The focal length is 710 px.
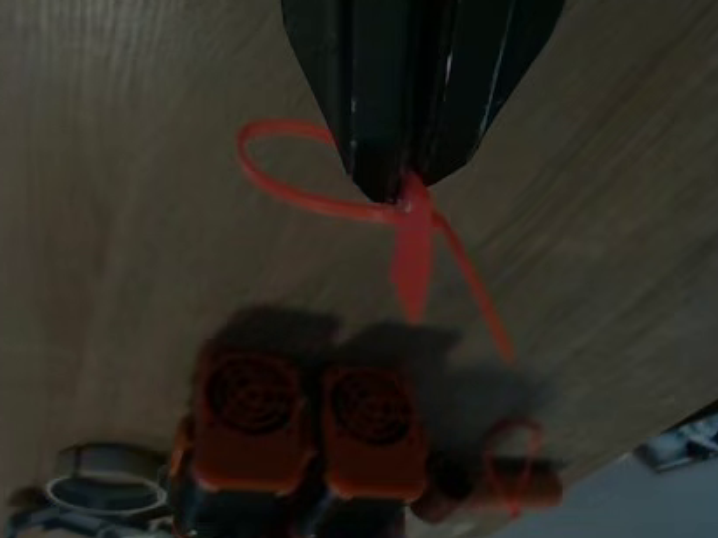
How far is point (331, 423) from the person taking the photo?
0.318m

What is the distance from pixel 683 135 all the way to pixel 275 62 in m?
0.139

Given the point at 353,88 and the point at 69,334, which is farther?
the point at 69,334

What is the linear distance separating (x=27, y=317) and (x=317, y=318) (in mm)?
124

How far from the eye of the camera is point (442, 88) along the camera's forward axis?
7.4 centimetres

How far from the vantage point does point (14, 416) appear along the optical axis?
0.373m

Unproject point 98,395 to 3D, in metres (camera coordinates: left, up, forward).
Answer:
(0.133, -0.065, 0.359)

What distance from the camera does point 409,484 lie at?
30.8 centimetres

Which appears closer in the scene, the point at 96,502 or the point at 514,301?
the point at 514,301

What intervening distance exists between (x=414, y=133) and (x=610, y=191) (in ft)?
0.632

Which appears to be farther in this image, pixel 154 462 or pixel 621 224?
pixel 154 462

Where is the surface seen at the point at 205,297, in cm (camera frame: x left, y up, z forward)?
(6.5, -1.2, 29.8)

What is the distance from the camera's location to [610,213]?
268 millimetres

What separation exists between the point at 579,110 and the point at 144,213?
15.0cm

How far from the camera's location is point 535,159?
24.1 centimetres

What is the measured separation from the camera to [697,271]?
0.303 metres

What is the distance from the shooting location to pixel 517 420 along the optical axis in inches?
16.34
